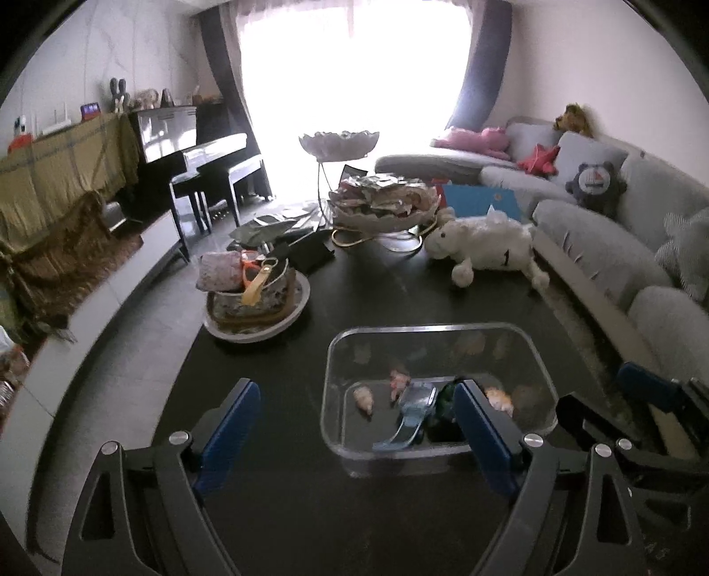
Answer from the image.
depth of pixel (535, 329): 41.1 centimeters
est. distance pixel (535, 329) to the bin at (330, 355): 37.0 centimeters
depth of the pale blue watch at (411, 412): 28.6 centimeters
depth at the dark table at (274, 510): 22.9 centimeters
the bin at (330, 355) depth value: 28.1 centimeters
closer to viewer pixel (227, 208) vs pixel (243, 457): pixel (243, 457)
